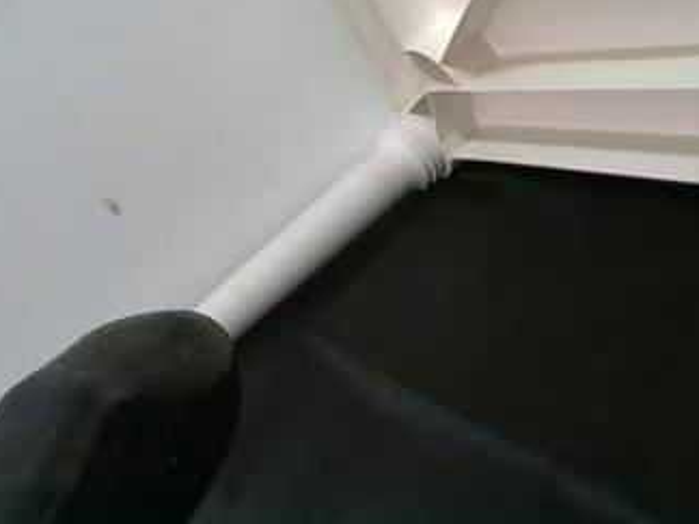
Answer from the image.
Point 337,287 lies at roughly 0.69 m from the camera.
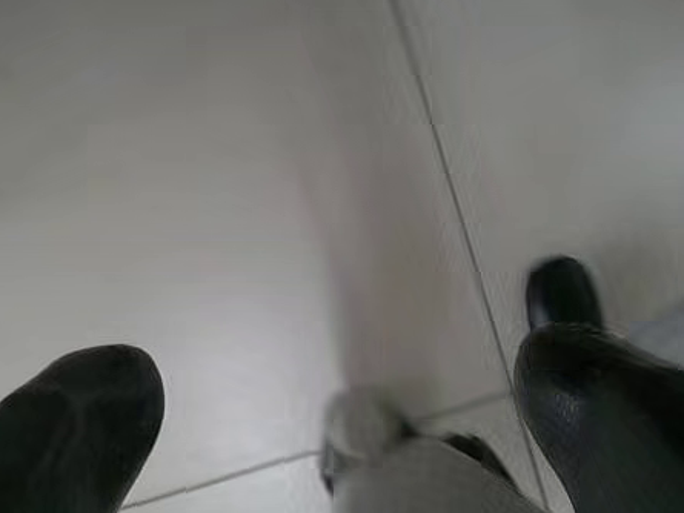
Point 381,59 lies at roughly 0.62 m from the camera.
